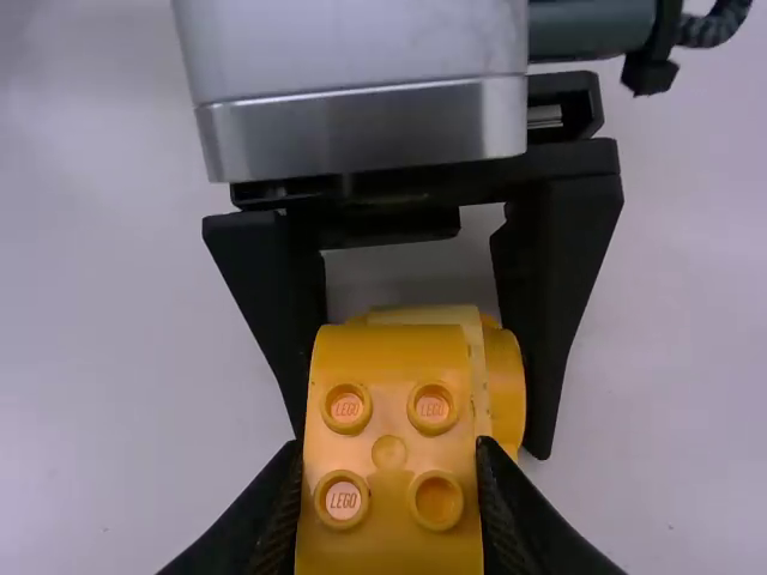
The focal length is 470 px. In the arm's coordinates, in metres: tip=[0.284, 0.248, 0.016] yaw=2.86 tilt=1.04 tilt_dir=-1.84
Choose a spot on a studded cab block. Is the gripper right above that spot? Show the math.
Studded cab block: at (390, 453)
Spot straight below the gripper: (388, 465)
Error right in the image ~ 0.001 m
Error up in the image ~ 0.000 m
Image right, in the arm's axes = (cos(yaw), sin(yaw)) = (cos(2.86), sin(2.86)) = (-0.961, 0.278)
Image up, in the arm's axes = (-sin(yaw), cos(yaw)) = (-0.278, -0.961)
Move = error right * image right + error up * image up = 0.001 * (-0.961, 0.278) + 0.000 * (-0.278, -0.961) = (-0.001, 0.000) m
Goal = tip + move = (0.284, 0.248) + (-0.001, 0.000) = (0.283, 0.248) m
Distance to move = sqrt((-0.001)**2 + 0.000**2) = 0.001 m
Lined up (within 0.02 m)? 0.001 < 0.02, so yes
